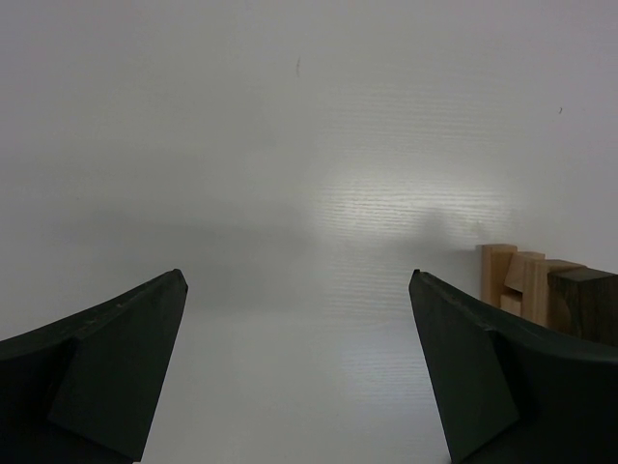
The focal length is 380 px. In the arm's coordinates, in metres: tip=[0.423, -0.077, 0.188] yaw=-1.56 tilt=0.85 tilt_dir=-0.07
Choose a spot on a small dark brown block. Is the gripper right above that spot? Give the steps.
Small dark brown block: pixel (589, 290)
Spot straight below the gripper: (286, 250)
Gap right in the picture: about 0.192 m
Gap up in the picture: about -0.022 m
Picture right, in the arm's axes = (cos(yaw), sin(yaw)) = (cos(-1.56), sin(-1.56)) = (0.011, -1.000)
Picture up, in the arm's axes = (-sin(yaw), cos(yaw)) = (1.000, 0.011)
Move = gap right * picture right + gap up * picture up = 0.192 * (0.011, -1.000) + (-0.022) * (1.000, 0.011) = (-0.020, -0.192) m
New position = tip + move = (0.423, -0.077) + (-0.020, -0.192) = (0.403, -0.269) m
Length of the move = sqrt((-0.020)^2 + (-0.192)^2) = 0.193 m
Lined up (within 0.02 m)? 0.193 >= 0.02, so no
